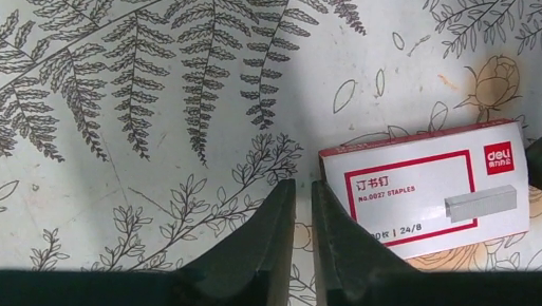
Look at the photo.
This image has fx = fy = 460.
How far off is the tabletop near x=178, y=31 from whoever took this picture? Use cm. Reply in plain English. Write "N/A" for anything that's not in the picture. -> I'd say 14.2 cm.
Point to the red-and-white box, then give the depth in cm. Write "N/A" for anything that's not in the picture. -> x=436, y=190, 14.4 cm
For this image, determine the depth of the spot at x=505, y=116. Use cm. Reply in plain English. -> 15.5 cm or so.
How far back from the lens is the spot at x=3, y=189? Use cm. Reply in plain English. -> The depth is 14.5 cm.
